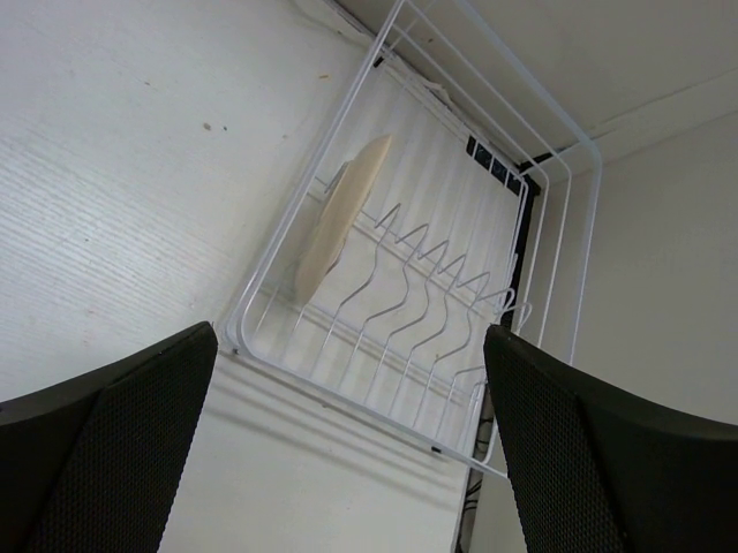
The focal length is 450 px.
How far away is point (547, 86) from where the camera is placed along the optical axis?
0.537 meters

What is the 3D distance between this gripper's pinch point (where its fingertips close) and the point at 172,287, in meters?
0.253

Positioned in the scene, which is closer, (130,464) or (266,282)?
(130,464)

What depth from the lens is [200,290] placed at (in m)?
0.365

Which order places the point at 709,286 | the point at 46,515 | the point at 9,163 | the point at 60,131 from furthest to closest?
the point at 709,286, the point at 60,131, the point at 9,163, the point at 46,515

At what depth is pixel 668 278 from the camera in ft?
1.537

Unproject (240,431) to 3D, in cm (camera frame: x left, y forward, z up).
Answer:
(10.4, 36.3, -12.0)

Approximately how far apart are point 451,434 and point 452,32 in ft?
1.468

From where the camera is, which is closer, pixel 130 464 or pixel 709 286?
pixel 130 464

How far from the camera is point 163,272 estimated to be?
1.154 feet

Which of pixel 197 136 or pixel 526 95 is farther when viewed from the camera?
pixel 526 95

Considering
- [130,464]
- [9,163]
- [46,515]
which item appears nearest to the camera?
[46,515]

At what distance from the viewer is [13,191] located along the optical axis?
0.306 metres

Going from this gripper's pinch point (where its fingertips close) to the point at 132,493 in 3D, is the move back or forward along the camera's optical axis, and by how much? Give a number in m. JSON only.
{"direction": "back", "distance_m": 0.052}

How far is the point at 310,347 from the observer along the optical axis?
0.411m

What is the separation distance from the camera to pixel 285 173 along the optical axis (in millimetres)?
428

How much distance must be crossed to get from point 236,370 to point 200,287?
7.4cm

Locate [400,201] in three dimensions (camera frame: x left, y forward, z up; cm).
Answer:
(-3.5, 50.3, 9.2)

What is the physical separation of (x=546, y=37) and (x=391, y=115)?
0.603 ft

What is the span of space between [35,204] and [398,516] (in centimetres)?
40.1

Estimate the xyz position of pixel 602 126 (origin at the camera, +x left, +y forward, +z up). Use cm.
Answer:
(-29.2, 56.0, 19.7)

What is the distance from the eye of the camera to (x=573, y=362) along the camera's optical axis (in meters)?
0.515

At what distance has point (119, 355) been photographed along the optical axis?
1.066 ft

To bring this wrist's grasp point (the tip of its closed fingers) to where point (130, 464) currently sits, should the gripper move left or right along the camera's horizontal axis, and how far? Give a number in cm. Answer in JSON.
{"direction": "left", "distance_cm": 4.5}

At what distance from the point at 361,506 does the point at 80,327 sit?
0.279 meters

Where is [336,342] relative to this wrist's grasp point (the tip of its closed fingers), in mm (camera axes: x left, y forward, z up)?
(25, 277, -39)

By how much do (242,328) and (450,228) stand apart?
278 mm
